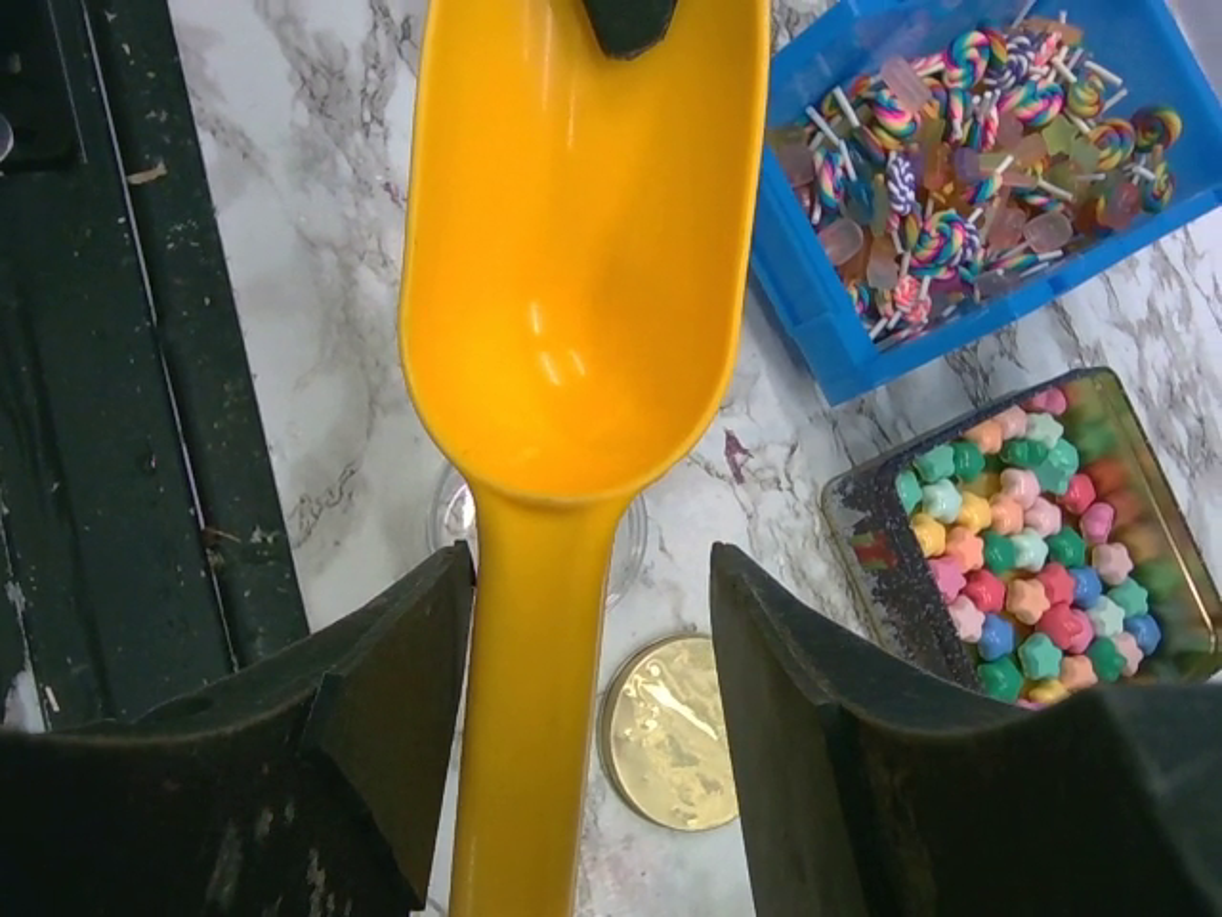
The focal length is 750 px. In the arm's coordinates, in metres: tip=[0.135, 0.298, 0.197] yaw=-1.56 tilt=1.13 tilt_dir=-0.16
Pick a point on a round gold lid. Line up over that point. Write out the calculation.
Round gold lid: at (663, 746)
Going straight down, the gripper lands at: (587, 562)
Error right in the image ≈ 0.088 m
Error up in the image ≈ -0.060 m
Image right, in the arm's axes = (cos(yaw), sin(yaw)) = (cos(-1.56), sin(-1.56)) = (0.011, -1.000)
Image up, in the arm's axes = (-sin(yaw), cos(yaw)) = (1.000, 0.011)
Move = error right × image right + error up × image up = 0.088 × (0.011, -1.000) + (-0.060) × (1.000, 0.011) = (-0.059, -0.089) m
Target = tip + move = (0.135, 0.298) + (-0.059, -0.089) = (0.076, 0.209) m
Distance to move = √((-0.059)² + (-0.089)²) = 0.107 m
Lined up before the move (within 0.02 m)? 0.107 ≥ 0.02, so no
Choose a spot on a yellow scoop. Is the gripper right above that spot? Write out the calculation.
Yellow scoop: at (583, 199)
Going straight down, the gripper lands at: (587, 562)
Error right in the image ≈ -0.007 m
Error up in the image ≈ 0.067 m
Image right, in the arm's axes = (cos(yaw), sin(yaw)) = (cos(-1.56), sin(-1.56)) = (0.011, -1.000)
Image up, in the arm's axes = (-sin(yaw), cos(yaw)) = (1.000, 0.011)
Move = error right × image right + error up × image up = -0.007 × (0.011, -1.000) + 0.067 × (1.000, 0.011) = (0.067, 0.008) m
Target = tip + move = (0.135, 0.298) + (0.067, 0.008) = (0.202, 0.306) m
Distance to move = √(0.067² + 0.008²) = 0.067 m
Lined up (within 0.02 m)? 0.067 ≥ 0.02, so no
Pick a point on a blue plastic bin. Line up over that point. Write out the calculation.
Blue plastic bin: at (1135, 37)
Going straight down, the gripper lands at: (587, 562)
Error right in the image ≈ 0.324 m
Error up in the image ≈ 0.289 m
Image right, in the arm's axes = (cos(yaw), sin(yaw)) = (cos(-1.56), sin(-1.56)) = (0.011, -1.000)
Image up, in the arm's axes = (-sin(yaw), cos(yaw)) = (1.000, 0.011)
Move = error right × image right + error up × image up = 0.324 × (0.011, -1.000) + 0.289 × (1.000, 0.011) = (0.293, -0.321) m
Target = tip + move = (0.135, 0.298) + (0.293, -0.321) = (0.428, -0.023) m
Distance to move = √(0.293² + (-0.321)²) = 0.435 m
Lined up before the move (within 0.02 m)? 0.435 ≥ 0.02, so no
